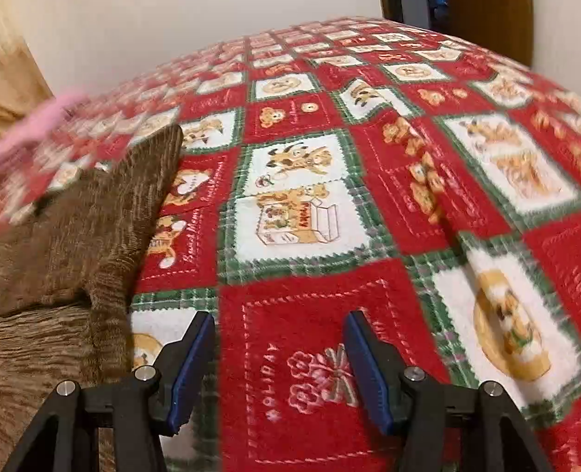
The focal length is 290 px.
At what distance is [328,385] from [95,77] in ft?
7.318

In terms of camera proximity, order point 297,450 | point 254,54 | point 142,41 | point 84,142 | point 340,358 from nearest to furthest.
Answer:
point 297,450, point 340,358, point 84,142, point 254,54, point 142,41

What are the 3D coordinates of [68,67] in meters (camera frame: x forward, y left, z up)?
(1.251, 1.536, 1.206)

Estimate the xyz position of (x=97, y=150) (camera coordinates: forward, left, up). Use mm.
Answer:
(398, 338, 154)

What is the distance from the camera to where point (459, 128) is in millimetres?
222

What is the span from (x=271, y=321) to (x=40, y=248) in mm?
275

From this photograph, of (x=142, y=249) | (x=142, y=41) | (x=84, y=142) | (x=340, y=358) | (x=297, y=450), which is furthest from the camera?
(x=142, y=41)

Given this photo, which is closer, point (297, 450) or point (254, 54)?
point (297, 450)

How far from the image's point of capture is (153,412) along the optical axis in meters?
0.061

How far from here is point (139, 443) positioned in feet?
0.152

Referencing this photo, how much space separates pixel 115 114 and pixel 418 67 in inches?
26.41

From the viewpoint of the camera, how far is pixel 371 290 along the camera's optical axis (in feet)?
0.465

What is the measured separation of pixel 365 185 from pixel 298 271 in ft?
0.270

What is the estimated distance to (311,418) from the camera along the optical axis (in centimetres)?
10.3

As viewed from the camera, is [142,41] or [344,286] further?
[142,41]

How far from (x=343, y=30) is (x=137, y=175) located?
2.513 ft

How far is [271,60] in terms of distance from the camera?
490 millimetres

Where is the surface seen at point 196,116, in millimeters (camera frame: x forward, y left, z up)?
(347, 127, 164)

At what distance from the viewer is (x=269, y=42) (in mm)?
713

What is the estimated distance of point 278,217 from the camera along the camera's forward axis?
0.616 feet

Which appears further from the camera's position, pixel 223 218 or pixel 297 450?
pixel 223 218

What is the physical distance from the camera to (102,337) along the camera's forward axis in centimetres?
12.2

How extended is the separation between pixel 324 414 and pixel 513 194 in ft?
0.604
